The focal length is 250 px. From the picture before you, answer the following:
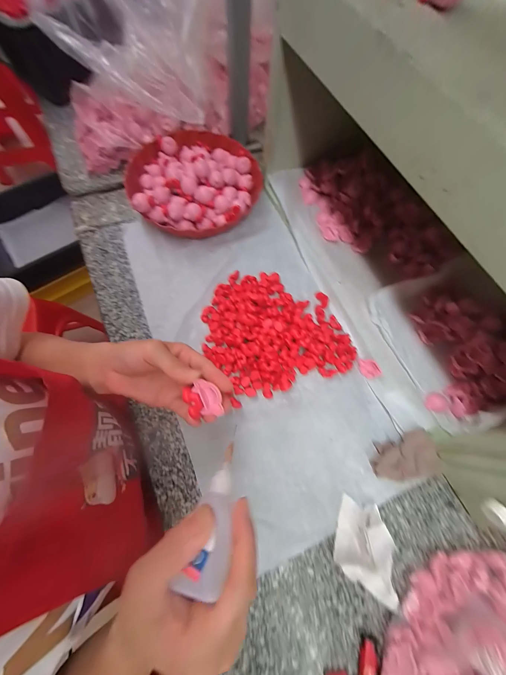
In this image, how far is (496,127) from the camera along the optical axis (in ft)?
0.565

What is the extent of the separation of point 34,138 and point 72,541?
195.3 centimetres

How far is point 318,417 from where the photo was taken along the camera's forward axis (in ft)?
1.246

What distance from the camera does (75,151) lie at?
0.522 metres

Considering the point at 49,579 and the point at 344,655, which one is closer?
the point at 49,579

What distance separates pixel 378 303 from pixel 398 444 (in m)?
0.219

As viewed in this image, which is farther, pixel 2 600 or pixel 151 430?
pixel 151 430

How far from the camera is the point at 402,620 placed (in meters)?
0.299

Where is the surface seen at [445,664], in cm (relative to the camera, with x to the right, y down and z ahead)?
(21.2, 36.0, 27.3)

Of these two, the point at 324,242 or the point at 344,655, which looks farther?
the point at 324,242

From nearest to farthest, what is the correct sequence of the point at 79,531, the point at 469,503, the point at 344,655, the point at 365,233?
the point at 79,531, the point at 344,655, the point at 469,503, the point at 365,233

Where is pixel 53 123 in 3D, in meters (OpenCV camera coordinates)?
(-0.436, -0.467, 0.541)

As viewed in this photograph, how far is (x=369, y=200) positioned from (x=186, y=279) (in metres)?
0.367

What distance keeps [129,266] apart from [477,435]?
599mm

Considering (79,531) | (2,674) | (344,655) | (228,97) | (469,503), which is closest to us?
(2,674)

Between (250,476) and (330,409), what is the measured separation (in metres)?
0.155

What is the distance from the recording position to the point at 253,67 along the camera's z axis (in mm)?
511

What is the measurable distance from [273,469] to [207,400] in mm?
199

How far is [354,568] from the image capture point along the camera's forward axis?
304 mm

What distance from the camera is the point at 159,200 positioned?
448 mm

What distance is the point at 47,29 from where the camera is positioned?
0.377 m

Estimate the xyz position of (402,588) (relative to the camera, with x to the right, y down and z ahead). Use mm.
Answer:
(192, 323, 318)

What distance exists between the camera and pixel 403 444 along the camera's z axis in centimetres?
35.5
